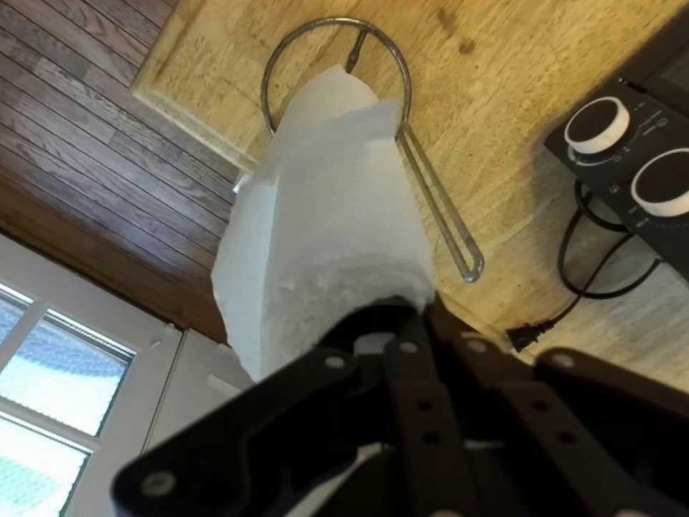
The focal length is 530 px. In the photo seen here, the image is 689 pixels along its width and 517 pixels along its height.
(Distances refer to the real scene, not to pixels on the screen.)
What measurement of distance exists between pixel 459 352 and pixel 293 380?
1.62 inches

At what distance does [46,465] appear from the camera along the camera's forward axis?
116.9cm

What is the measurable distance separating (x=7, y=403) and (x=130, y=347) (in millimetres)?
381

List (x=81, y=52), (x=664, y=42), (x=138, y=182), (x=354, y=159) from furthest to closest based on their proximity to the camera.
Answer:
(x=138, y=182), (x=81, y=52), (x=664, y=42), (x=354, y=159)

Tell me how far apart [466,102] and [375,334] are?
1.156 feet

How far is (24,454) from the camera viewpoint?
115.3 cm

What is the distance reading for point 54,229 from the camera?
4.942 ft

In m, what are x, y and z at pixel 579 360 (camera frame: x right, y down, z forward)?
(0.053, 0.023, 0.122)

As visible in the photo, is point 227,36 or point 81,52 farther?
point 81,52

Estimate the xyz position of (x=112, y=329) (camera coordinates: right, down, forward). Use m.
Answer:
(-0.687, 0.211, 1.524)

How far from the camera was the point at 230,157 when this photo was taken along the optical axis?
473mm

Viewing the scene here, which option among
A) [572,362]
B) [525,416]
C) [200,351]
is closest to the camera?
[525,416]

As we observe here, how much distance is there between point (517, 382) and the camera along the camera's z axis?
109 mm

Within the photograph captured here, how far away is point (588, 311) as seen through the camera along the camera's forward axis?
0.581 m

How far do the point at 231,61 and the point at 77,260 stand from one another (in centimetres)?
135.6

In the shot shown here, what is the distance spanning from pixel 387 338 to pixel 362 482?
2.43 inches

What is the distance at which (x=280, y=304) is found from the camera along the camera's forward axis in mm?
159

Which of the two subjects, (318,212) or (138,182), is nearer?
(318,212)

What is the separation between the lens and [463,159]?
1.577ft

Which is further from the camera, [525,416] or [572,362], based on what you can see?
[572,362]

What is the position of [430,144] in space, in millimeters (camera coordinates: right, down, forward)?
(75, -101, 472)

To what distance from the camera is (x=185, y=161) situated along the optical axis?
1.418m
